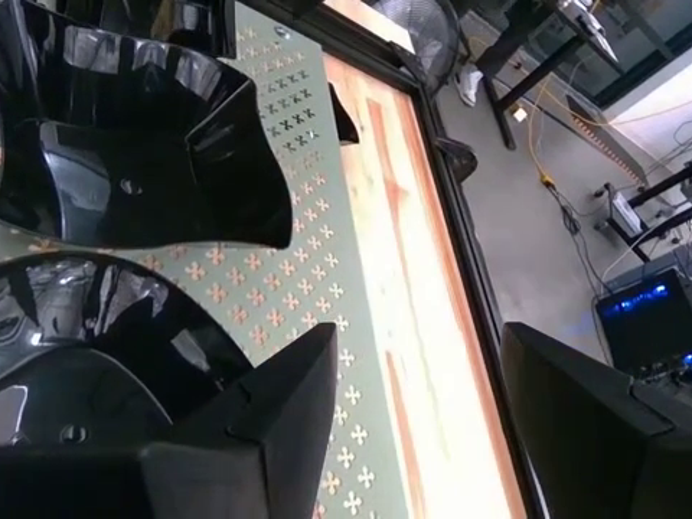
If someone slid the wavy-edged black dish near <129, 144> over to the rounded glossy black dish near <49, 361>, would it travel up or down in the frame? down
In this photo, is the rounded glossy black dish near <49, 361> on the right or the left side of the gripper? left
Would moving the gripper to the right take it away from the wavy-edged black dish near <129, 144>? yes
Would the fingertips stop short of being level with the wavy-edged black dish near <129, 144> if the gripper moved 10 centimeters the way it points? no
